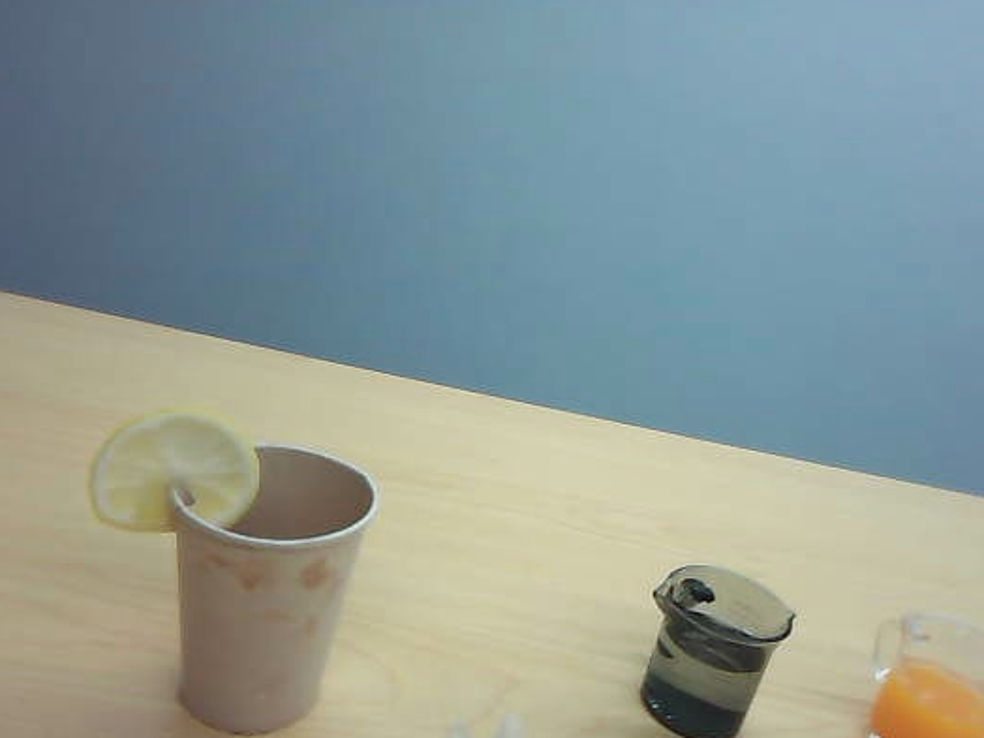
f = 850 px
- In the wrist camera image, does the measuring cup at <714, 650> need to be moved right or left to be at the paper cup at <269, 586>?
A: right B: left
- B
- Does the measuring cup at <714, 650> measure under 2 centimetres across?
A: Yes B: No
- B
